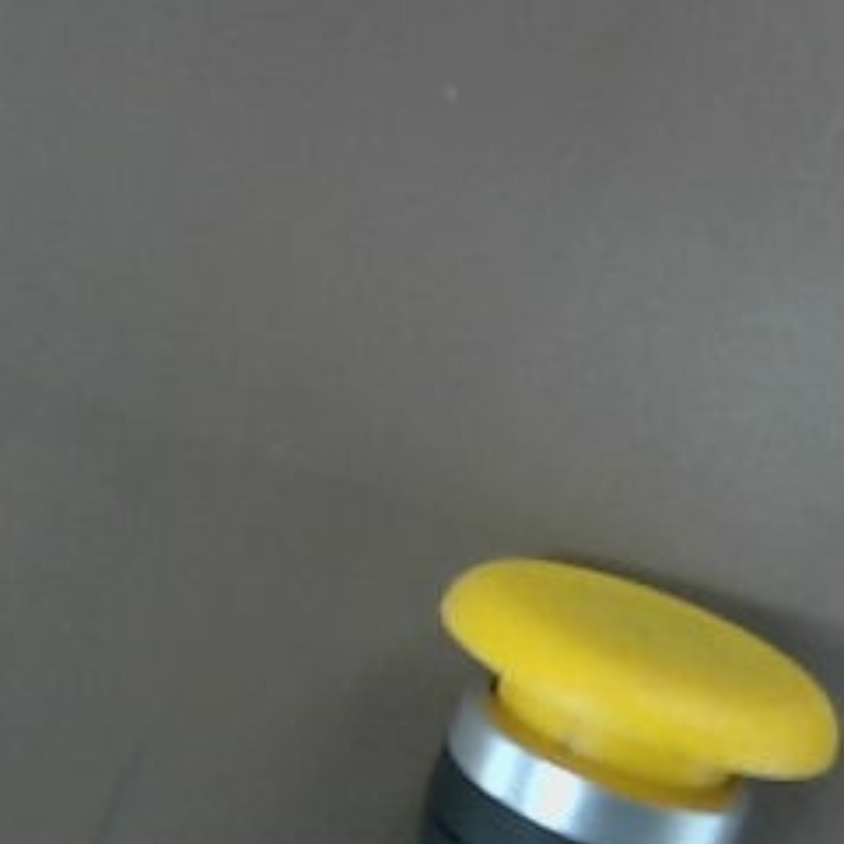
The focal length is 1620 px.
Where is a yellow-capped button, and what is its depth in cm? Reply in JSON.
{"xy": [632, 684], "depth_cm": 14.5}
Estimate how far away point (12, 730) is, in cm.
17.5
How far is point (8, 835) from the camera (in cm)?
17.7
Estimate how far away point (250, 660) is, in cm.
17.5
